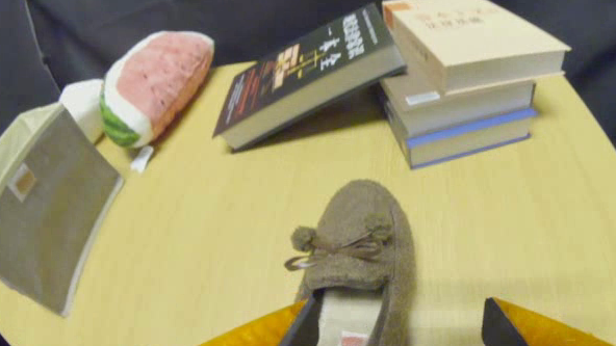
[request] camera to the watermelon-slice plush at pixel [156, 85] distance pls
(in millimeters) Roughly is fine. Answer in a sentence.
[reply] The watermelon-slice plush at pixel [156, 85] has a depth from the camera of 507 mm.
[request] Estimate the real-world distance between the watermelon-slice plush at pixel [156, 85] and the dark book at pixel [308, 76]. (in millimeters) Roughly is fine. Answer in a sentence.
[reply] The distance of the watermelon-slice plush at pixel [156, 85] from the dark book at pixel [308, 76] is about 288 mm.
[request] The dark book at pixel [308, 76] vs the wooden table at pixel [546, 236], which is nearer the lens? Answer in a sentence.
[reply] Between the dark book at pixel [308, 76] and the wooden table at pixel [546, 236], the one more in the foreground is the wooden table.
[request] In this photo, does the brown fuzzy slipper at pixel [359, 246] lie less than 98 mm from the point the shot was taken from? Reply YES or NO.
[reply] NO.
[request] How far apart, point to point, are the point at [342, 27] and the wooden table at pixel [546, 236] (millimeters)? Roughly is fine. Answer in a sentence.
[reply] distance from the point at [342, 27] to the wooden table at pixel [546, 236] is roughly 405 mm
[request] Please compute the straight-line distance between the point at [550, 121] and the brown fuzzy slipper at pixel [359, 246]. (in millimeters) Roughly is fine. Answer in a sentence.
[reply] From the point at [550, 121] to the brown fuzzy slipper at pixel [359, 246] it is 331 mm.
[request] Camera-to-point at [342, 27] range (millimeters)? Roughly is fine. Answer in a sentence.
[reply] Measured from the camera, the point at [342, 27] is 440 mm away.
